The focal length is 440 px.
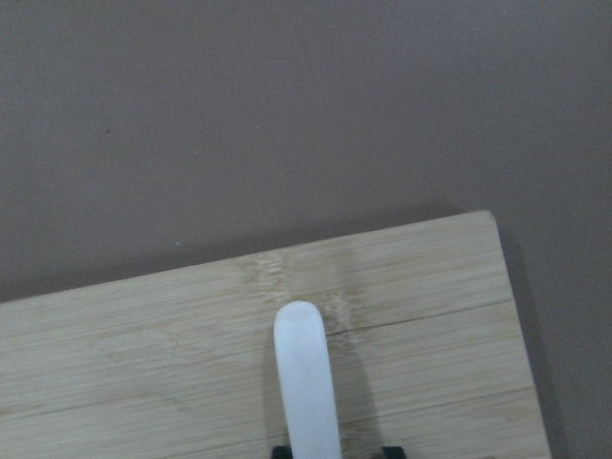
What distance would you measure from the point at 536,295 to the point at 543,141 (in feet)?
0.207

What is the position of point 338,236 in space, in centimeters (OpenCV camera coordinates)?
(1.3, 0.2, 17.9)

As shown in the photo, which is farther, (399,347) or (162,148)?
(162,148)

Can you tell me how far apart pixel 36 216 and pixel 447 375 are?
0.172 meters

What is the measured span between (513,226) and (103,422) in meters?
0.171

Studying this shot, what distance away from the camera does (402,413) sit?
156 mm

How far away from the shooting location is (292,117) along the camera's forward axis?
0.606 ft

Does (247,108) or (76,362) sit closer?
(76,362)

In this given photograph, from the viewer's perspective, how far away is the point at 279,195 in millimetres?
181

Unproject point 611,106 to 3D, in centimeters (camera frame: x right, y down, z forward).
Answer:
(12.6, -5.2, 18.2)

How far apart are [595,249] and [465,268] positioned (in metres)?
0.059

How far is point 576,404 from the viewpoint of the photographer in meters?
0.170

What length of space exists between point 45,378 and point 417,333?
13.5cm

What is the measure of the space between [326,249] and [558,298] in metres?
0.095

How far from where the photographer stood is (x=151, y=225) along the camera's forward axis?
0.181 meters

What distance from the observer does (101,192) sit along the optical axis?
183mm

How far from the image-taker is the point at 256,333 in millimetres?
160

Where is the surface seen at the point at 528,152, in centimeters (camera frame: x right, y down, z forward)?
(9.0, -3.2, 18.1)

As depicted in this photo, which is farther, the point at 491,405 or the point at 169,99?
the point at 169,99

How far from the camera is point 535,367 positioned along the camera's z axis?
6.76 inches

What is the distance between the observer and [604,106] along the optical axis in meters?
0.182
